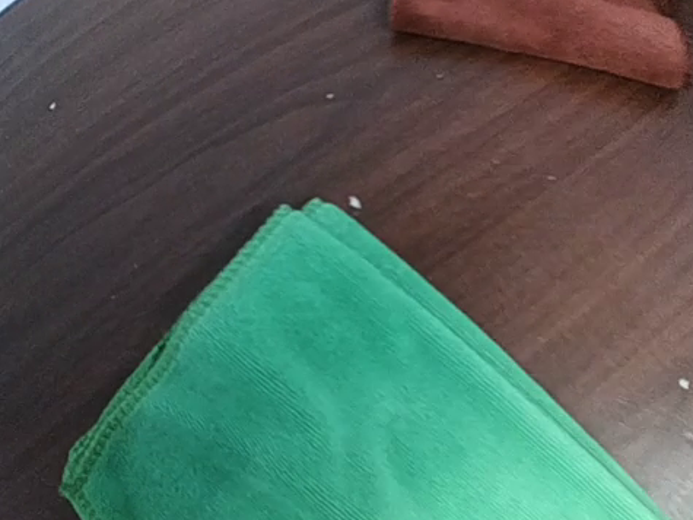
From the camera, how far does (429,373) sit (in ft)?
0.530

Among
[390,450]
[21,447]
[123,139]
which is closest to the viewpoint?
[390,450]

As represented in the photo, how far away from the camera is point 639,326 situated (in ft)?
0.547

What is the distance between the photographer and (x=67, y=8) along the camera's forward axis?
256 millimetres

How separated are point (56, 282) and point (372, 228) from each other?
0.469 ft

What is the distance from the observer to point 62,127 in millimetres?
223

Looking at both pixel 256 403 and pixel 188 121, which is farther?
pixel 188 121

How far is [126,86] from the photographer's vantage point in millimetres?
225

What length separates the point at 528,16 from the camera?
0.631ft

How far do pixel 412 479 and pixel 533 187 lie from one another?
0.397 ft

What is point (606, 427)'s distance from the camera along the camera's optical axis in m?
0.157

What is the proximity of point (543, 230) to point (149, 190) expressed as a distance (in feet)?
0.545

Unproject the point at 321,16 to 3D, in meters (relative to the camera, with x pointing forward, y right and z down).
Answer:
(0.225, -0.012, -0.121)

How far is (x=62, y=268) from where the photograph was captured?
0.198 m

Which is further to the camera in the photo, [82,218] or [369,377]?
[82,218]

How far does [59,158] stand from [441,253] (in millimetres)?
191

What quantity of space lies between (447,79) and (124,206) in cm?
15.3

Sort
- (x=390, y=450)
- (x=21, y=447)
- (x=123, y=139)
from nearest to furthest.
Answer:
(x=390, y=450), (x=21, y=447), (x=123, y=139)

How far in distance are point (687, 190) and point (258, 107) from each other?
195 millimetres

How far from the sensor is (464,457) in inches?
5.97

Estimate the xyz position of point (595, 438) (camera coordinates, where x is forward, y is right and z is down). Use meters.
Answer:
(0.156, 0.092, 0.064)

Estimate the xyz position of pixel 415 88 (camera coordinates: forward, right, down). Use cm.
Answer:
(20.7, 3.0, -7.6)
